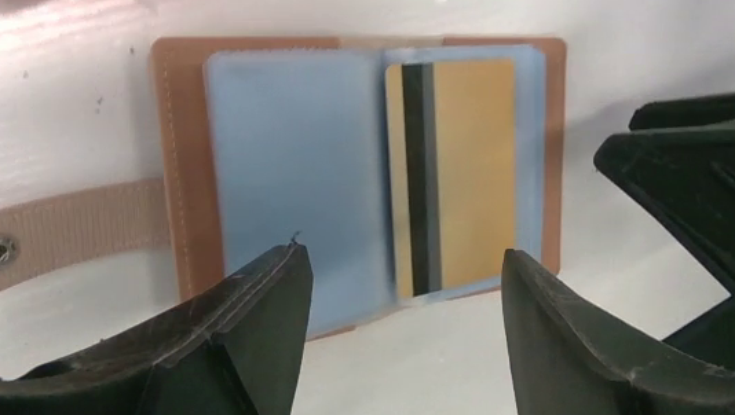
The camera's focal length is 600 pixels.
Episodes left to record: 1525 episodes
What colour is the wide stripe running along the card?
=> The wide stripe is black.
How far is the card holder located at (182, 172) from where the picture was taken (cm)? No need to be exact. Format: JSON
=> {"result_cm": 19}
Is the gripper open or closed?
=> Open
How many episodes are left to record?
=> There are 1525 episodes left to record.
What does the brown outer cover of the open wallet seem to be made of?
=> Leather or imitation leather
